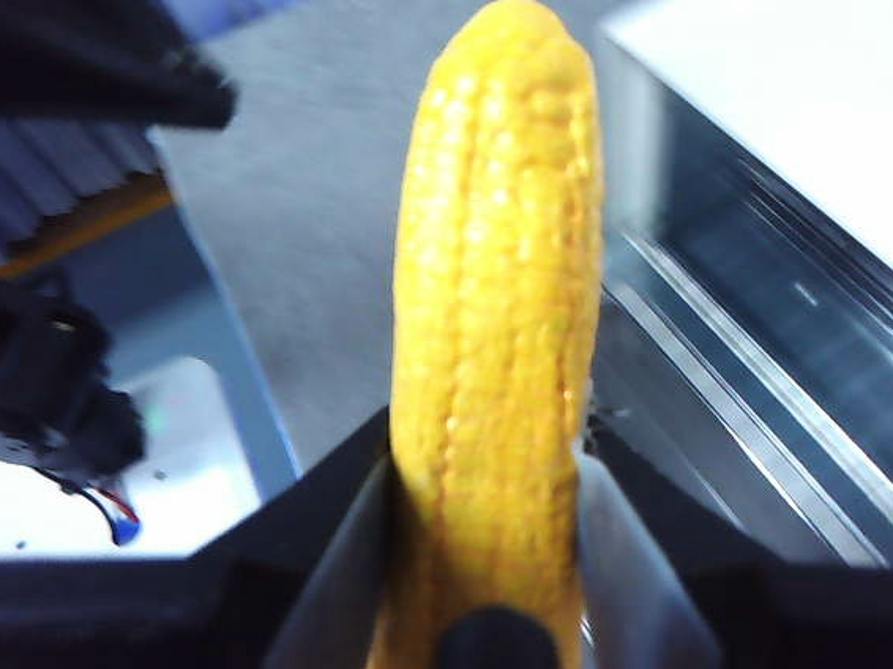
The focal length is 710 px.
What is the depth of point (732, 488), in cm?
42.4
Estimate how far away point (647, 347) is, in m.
0.48
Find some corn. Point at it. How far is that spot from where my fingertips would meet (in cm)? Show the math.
Where the fingertips would meet: at (485, 425), depth ≈ 13.4 cm
Corn: at (496, 291), depth ≈ 10.0 cm
Forward = object depth − fingertip depth = 10.0 − 13.4 = -3.4 cm
Right of the fingertips ≈ 0.2 cm
Down from the fingertips ≈ -2.5 cm
Distance = √(forward² + right² + down²) = √((-3.4)² + 0.2² + (-2.5)²) = 4.2 cm
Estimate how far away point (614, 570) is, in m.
0.10
